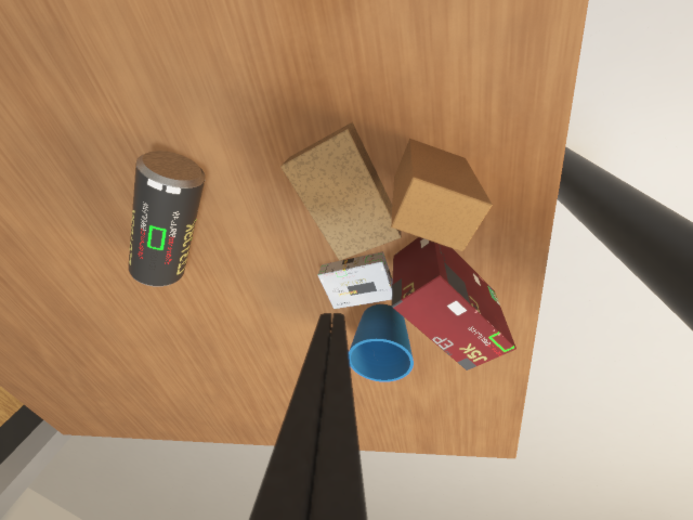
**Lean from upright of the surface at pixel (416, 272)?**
0 deg.

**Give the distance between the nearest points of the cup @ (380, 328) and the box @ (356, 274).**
0.7 inches.

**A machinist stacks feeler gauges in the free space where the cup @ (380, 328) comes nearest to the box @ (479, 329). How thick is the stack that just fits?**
1.5 inches.

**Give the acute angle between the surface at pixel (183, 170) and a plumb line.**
0 deg.

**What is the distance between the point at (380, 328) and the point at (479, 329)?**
3.8 inches.

